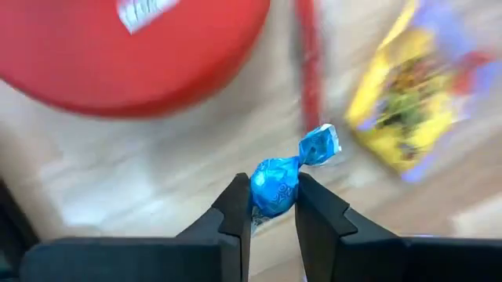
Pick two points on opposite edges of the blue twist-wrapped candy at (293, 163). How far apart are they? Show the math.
Real size ~ 4.2 cm
Edges: (253, 211), (327, 124)
Apparent size = sqrt((327 - 253)**2 + (211 - 124)**2) = 114 px
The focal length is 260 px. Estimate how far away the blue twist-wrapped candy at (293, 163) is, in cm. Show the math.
Depth = focal length * real size / apparent size = 260 * 4.2 / 114 = 9.6 cm
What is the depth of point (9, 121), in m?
0.129
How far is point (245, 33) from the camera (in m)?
0.109
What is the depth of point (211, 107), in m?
0.135
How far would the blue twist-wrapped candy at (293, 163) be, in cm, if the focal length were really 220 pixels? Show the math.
Depth = focal length * real size / apparent size = 220 * 4.2 / 114 = 8.1 cm
